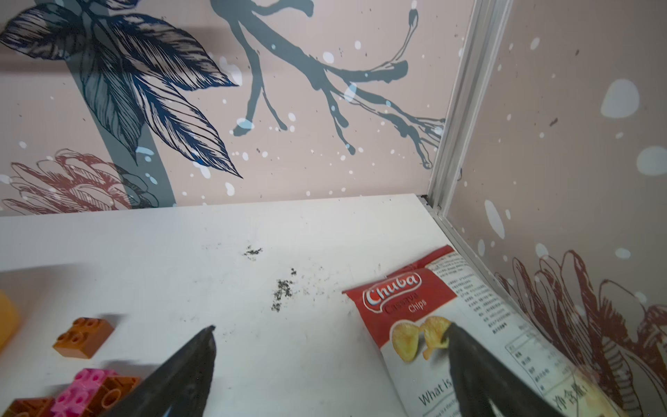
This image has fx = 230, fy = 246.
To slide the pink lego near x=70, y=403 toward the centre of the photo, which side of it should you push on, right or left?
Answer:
left
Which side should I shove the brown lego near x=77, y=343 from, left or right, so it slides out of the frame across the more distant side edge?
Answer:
left
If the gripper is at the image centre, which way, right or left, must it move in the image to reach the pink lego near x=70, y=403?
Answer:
left
